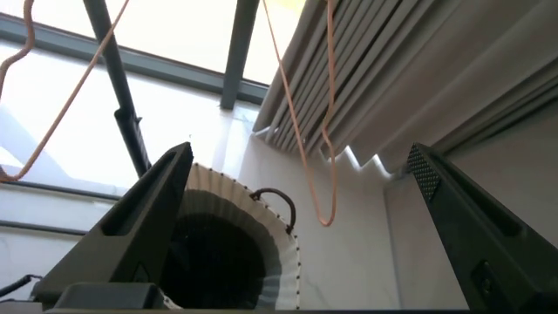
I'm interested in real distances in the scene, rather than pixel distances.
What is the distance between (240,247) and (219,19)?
2.794 feet

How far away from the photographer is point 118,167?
1.08m

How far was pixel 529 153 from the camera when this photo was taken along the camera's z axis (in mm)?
972

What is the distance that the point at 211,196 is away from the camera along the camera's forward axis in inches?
38.29

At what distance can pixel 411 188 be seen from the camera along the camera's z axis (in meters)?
1.39

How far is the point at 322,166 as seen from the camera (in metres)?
1.50

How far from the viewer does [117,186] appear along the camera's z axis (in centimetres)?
105.9

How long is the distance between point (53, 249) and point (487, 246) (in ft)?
3.97

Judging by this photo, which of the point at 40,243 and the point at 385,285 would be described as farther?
the point at 385,285

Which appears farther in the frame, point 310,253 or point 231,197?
point 310,253

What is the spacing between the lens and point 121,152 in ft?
3.63

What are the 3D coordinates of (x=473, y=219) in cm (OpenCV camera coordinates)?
(9.9, 3.1, 14.0)

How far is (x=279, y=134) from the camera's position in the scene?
132.0 centimetres

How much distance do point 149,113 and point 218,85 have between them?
1.088 feet

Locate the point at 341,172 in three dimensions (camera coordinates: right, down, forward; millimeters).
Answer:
(344, 80, 1521)

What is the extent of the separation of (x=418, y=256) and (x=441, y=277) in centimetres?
13.9

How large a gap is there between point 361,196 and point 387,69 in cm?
80.7

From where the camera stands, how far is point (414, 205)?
1.37 meters

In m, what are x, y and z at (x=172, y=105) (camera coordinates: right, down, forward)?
(-0.462, -0.226, 1.229)

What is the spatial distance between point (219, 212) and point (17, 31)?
1067 millimetres

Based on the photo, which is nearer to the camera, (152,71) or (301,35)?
(301,35)
